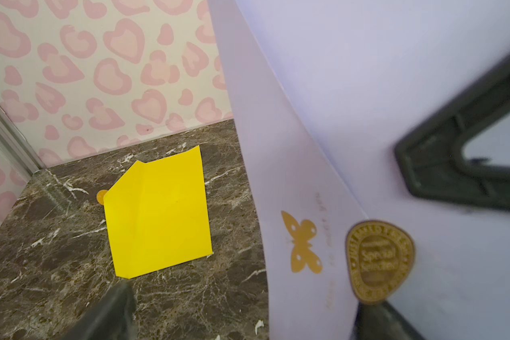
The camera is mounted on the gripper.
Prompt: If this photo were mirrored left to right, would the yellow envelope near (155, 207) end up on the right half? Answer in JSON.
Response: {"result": "yes"}

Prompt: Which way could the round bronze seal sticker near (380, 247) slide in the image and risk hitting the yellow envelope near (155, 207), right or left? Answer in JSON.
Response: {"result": "left"}

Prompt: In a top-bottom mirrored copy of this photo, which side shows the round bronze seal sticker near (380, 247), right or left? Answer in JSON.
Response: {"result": "right"}

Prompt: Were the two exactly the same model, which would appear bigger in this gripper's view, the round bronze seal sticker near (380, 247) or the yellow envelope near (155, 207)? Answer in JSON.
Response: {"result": "the round bronze seal sticker"}

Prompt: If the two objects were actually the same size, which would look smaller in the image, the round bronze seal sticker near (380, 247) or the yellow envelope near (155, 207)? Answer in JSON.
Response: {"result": "the yellow envelope"}

